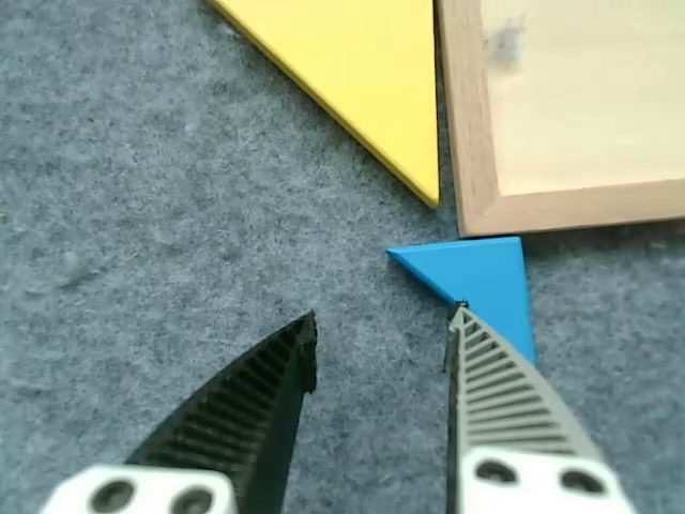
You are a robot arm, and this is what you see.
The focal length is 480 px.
The depth of the wooden tray @ (x=466, y=118) is 12.4 cm.
From the lens, the yellow triangle @ (x=360, y=64) is about 12.6 cm away.
The estimated depth of the small blue triangle @ (x=481, y=276) from the camera is 12.0 cm.
The distance of the yellow triangle @ (x=360, y=64) from the small blue triangle @ (x=481, y=276) is about 6.3 cm.
The straight-line distance between point (x=621, y=380) and the wooden tray @ (x=466, y=118) is 7.8 cm.
Of point (x=303, y=365) and point (x=172, y=450), the one farther from the camera is point (x=303, y=365).
The distance from the camera to point (x=651, y=440) is 12.3 cm.
Point (x=282, y=263) lies at roughly 13.4 cm from the camera.
